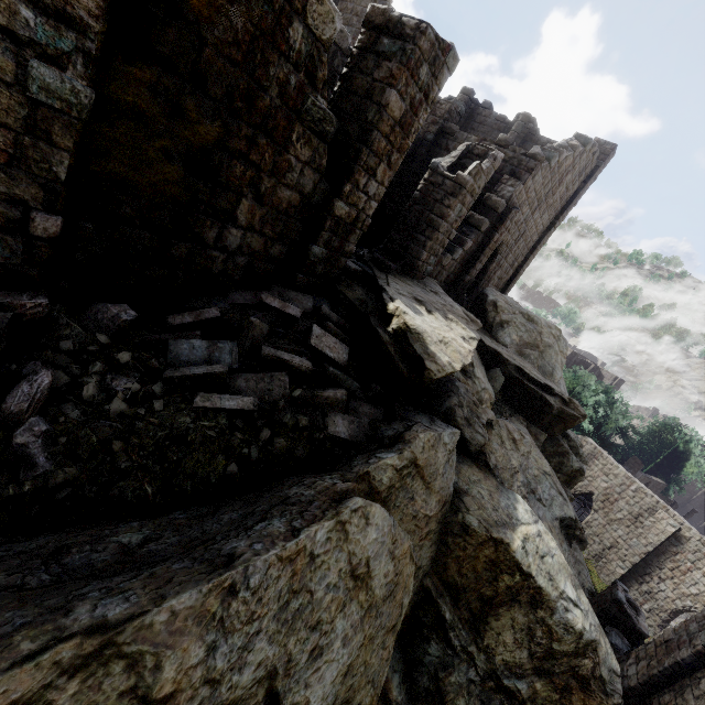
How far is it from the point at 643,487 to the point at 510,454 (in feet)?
78.0

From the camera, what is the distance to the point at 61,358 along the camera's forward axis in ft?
12.5

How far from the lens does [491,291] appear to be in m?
15.9

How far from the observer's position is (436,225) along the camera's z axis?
10414mm

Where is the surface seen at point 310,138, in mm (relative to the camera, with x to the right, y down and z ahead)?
(-701, -3542, 5828)

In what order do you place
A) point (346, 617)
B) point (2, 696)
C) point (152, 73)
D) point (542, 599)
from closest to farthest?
point (2, 696), point (346, 617), point (152, 73), point (542, 599)

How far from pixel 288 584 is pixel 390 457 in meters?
2.46

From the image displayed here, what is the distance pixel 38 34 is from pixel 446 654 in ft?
31.2

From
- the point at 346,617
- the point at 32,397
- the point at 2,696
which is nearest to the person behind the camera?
the point at 2,696

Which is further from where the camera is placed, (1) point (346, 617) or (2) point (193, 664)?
(1) point (346, 617)

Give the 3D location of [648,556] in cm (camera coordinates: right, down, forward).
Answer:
(1927, 1331, 2297)

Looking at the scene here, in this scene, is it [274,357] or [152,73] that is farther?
[274,357]

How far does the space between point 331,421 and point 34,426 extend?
11.8 feet

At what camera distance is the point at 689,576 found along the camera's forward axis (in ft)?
69.4

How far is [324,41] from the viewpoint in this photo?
16.4 feet

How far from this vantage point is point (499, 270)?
20.1m

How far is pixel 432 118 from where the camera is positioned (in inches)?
622

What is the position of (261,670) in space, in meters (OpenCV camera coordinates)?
(-0.75, 2.64, 2.93)

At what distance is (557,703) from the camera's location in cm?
607

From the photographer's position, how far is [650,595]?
876 inches

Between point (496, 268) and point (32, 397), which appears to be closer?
point (32, 397)

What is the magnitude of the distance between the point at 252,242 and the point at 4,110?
11.4 ft

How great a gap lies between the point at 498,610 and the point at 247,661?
17.1 feet
